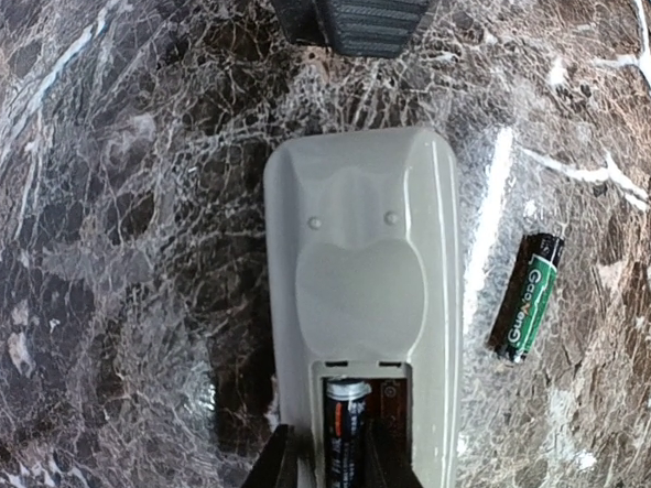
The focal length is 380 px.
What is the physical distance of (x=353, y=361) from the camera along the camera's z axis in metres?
0.09

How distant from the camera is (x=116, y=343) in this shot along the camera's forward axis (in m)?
0.10

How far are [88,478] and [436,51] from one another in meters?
0.20

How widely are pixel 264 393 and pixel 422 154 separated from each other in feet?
0.27

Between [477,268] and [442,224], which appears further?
[477,268]

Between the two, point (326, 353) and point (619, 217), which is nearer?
point (326, 353)

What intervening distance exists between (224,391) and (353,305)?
0.05 metres

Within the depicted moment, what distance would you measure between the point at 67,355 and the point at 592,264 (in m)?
0.19

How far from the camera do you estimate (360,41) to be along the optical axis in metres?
0.07

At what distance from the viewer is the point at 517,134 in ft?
0.37

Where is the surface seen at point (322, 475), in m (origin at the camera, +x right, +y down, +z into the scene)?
(-0.001, 0.062, 0.088)

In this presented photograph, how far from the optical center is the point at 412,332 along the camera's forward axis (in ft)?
0.29

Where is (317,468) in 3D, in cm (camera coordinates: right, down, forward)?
(-0.2, 5.9, 8.8)

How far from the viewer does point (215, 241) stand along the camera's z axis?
0.353ft

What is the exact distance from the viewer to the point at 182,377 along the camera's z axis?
0.351 feet

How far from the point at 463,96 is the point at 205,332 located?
0.11 meters

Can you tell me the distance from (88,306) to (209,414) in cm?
5.2

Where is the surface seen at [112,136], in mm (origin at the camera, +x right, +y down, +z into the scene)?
(-68, -34, 105)

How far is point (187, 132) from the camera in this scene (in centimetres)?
10.7

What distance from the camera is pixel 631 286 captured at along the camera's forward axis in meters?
0.12

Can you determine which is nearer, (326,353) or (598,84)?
(326,353)
